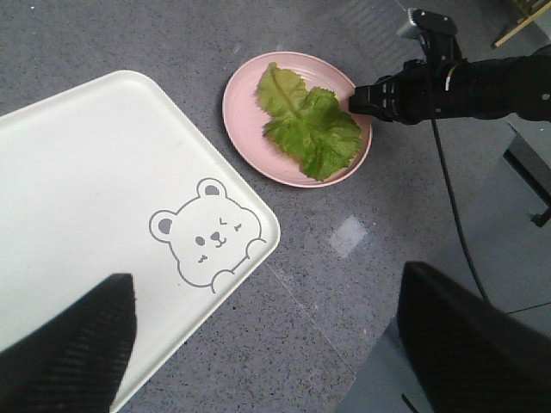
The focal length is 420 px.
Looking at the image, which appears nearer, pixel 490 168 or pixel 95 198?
pixel 95 198

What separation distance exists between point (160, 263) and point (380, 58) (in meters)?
0.570

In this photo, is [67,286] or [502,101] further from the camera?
[502,101]

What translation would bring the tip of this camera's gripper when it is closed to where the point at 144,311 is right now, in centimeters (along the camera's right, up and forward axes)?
(-10.8, -7.9, 26.3)

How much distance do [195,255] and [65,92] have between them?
213 mm

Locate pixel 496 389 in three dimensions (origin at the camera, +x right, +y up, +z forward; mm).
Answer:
(41, -35, 76)

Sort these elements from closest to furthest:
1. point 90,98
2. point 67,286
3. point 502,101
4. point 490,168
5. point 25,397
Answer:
point 25,397, point 67,286, point 502,101, point 90,98, point 490,168

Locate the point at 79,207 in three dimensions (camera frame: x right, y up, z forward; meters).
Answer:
(-0.173, -0.017, 0.400)

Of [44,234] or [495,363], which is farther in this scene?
[44,234]

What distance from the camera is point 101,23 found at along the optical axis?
1.701ft

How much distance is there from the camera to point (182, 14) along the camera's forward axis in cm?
59.0

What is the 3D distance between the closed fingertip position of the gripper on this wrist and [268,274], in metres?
0.349

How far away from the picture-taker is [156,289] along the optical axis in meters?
0.397

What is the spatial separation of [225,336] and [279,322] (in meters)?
0.062

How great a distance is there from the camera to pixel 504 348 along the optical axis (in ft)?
0.247

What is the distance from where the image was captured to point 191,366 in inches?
15.12

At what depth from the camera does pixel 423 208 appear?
24.99 inches

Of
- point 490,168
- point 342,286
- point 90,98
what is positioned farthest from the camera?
point 490,168

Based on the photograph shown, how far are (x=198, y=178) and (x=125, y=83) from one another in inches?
5.38

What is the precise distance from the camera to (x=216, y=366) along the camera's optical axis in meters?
0.395

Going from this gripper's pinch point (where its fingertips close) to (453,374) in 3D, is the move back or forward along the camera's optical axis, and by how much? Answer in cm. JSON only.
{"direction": "back", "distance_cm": 2.8}

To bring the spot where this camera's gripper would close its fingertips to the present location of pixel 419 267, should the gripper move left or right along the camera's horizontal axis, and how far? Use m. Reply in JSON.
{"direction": "right", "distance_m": 0.040}

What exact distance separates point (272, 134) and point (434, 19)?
0.219 metres

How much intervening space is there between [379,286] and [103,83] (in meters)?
0.400

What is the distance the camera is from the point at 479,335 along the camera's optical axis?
8.1cm

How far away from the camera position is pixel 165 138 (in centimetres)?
47.6

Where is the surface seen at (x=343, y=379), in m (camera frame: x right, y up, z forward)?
(0.082, -0.199, 0.448)
